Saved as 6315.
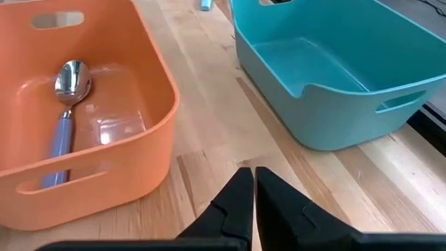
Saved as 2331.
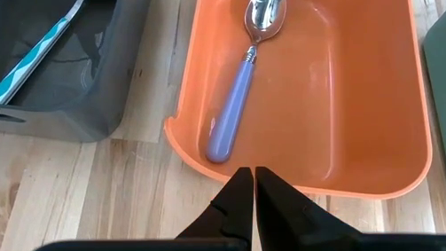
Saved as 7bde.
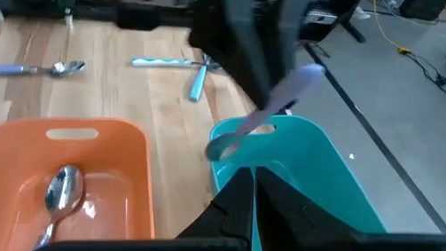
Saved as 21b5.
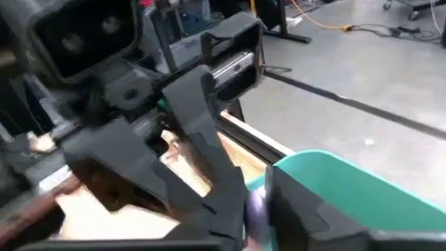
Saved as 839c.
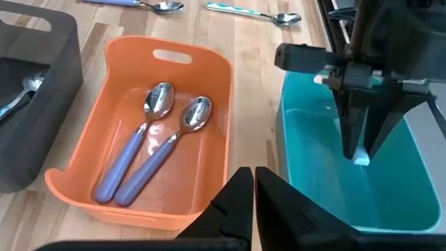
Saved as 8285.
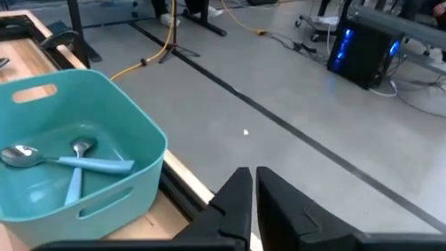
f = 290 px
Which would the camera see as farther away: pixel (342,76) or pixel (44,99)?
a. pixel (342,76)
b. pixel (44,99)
a

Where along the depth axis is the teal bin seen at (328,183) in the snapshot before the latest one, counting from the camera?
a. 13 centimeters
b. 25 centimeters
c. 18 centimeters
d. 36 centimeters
d

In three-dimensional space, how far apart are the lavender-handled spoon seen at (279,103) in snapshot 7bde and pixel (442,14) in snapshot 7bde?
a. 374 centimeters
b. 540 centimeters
b

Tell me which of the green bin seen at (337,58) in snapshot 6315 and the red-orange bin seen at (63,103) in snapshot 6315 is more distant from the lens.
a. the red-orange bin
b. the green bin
b

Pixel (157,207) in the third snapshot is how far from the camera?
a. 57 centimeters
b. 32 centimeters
b

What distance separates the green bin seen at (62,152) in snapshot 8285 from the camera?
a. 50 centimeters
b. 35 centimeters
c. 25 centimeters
b

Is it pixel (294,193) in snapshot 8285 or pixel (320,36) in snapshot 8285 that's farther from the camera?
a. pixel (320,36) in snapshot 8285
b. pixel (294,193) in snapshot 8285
a

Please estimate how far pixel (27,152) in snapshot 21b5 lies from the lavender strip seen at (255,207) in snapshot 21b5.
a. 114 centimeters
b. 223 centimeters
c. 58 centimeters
c

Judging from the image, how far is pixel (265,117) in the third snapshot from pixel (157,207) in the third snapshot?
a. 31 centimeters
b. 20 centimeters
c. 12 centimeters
b

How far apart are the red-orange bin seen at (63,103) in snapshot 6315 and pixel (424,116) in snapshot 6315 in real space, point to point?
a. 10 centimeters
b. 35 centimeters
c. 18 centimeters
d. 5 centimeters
b

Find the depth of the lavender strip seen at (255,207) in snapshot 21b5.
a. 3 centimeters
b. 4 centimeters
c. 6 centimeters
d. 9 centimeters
d

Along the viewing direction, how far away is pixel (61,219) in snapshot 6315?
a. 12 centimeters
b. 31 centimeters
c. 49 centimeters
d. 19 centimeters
d

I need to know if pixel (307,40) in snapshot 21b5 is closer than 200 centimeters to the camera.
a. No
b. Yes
a

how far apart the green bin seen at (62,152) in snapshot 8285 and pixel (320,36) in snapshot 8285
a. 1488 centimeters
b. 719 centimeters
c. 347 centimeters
c

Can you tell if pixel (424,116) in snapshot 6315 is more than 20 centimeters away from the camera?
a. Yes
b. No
a

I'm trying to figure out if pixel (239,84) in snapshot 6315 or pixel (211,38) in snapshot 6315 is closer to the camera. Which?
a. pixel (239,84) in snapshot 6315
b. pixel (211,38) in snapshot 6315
a

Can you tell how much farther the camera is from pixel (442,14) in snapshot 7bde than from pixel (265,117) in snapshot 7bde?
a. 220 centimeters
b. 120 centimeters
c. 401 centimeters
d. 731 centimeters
c

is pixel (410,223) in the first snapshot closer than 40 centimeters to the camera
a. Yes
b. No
a

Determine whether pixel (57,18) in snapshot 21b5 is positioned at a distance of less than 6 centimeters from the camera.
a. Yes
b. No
b

